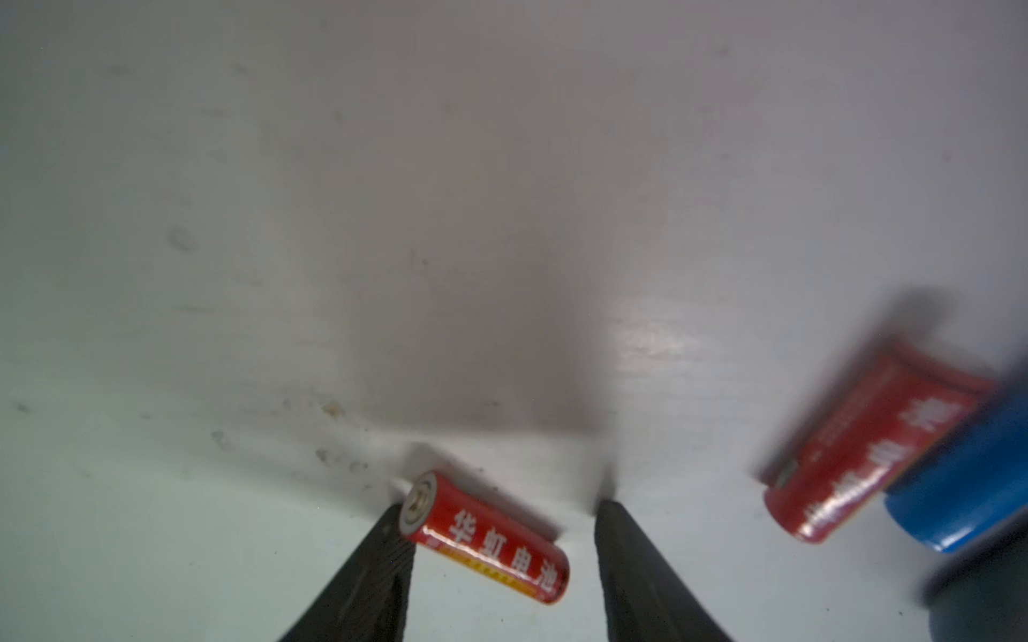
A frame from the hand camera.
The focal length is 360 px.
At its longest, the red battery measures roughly 4.9 cm.
